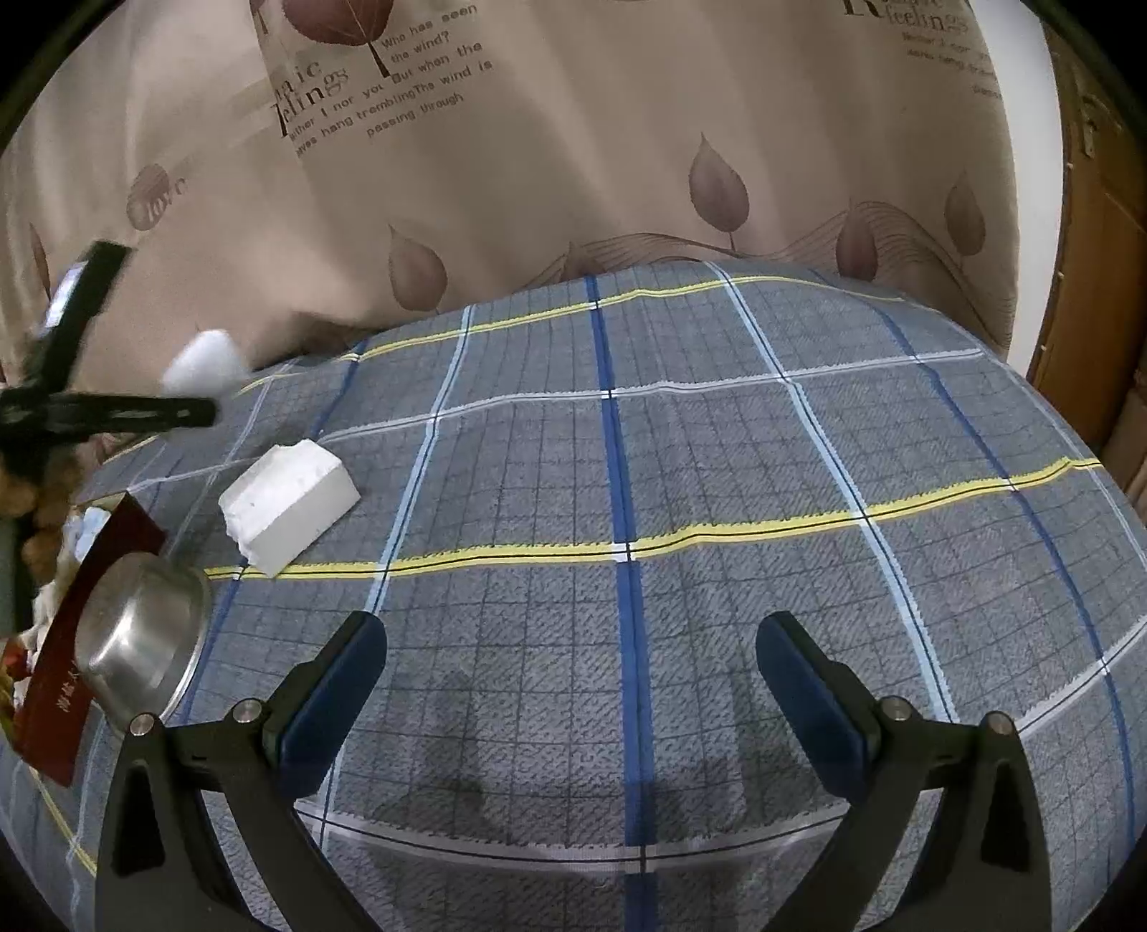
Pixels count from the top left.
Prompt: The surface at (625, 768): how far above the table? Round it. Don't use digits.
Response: Zero centimetres

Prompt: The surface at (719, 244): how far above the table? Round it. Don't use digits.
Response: Three centimetres

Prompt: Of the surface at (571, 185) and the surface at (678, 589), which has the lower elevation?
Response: The surface at (678, 589)

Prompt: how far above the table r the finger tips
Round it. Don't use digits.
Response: Two centimetres

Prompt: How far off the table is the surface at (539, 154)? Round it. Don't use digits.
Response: Thirteen centimetres

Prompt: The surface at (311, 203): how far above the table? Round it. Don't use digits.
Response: Fifteen centimetres

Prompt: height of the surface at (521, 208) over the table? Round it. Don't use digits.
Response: Nine centimetres

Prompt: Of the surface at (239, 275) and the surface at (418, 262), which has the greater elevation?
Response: The surface at (239, 275)

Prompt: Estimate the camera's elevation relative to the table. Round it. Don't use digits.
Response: Fourteen centimetres

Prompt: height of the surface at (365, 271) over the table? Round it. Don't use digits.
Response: Seven centimetres

